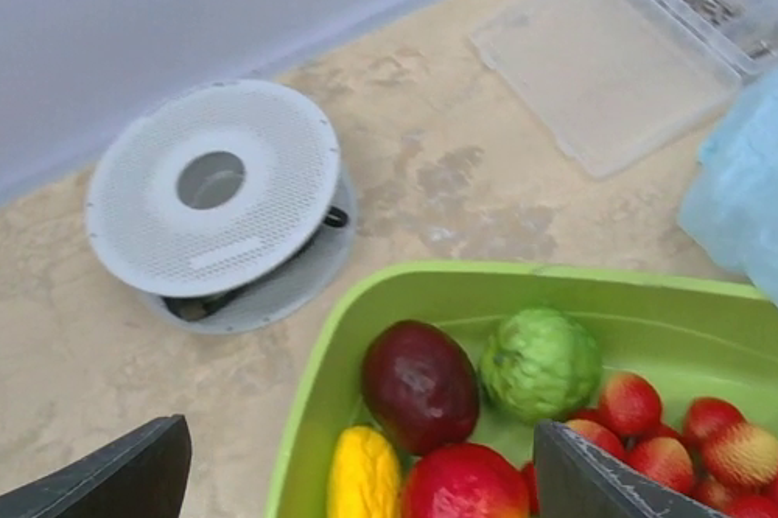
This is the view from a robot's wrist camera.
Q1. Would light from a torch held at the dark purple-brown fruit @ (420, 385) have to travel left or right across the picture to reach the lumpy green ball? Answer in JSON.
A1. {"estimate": "right"}

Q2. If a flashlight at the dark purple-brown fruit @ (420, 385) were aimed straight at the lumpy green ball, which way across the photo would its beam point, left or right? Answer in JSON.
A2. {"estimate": "right"}

